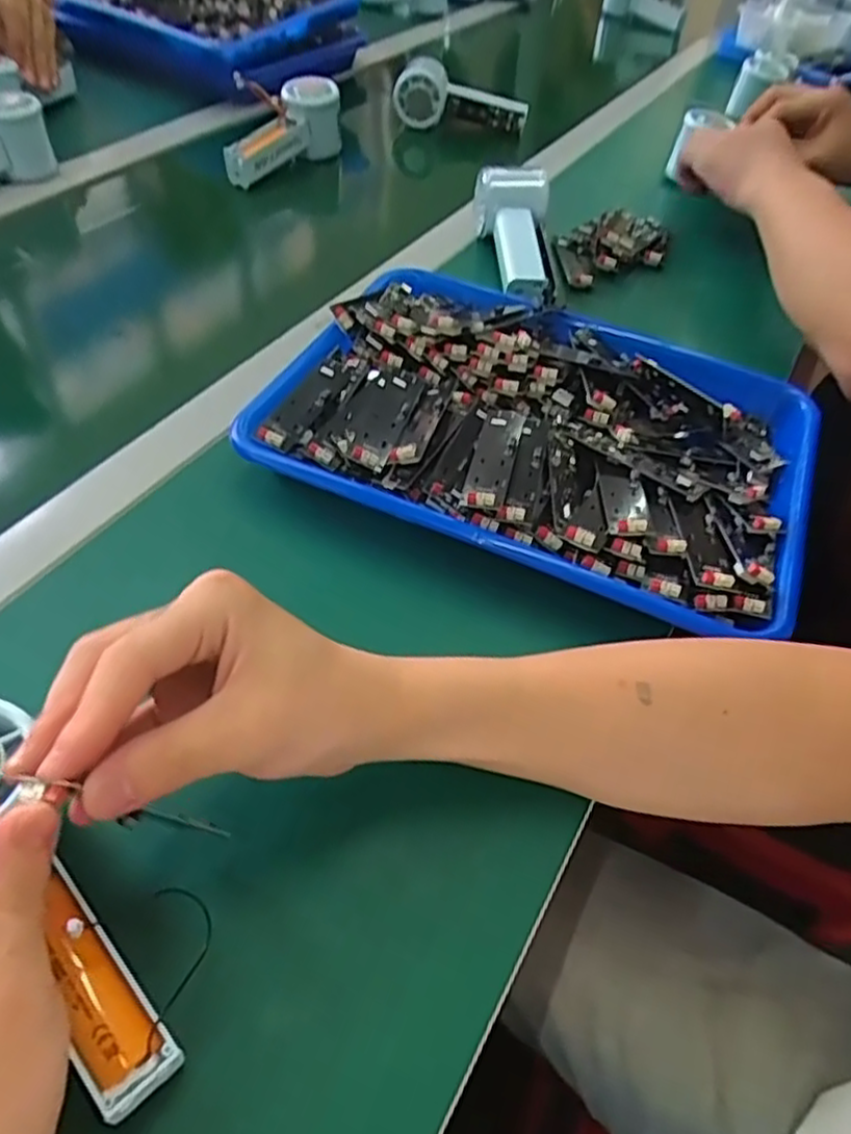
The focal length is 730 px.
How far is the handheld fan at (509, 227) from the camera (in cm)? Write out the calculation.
Edges: (533, 168), (540, 306)
Real span ≈ 11.9 cm
Span in the image = √((540 - 533)² + (306 - 168)²) = 138 px
Depth = focal length × real span / span in the image = 730 × 11.9 / 138 = 62.9 cm
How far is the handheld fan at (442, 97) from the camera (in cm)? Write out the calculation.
Edges: (398, 76), (520, 136)
Real span ≈ 15.7 cm
Span in the image = √((520 - 398)² + (136 - 76)²) = 136 px
Depth = focal length × real span / span in the image = 730 × 15.7 / 136 = 84.3 cm
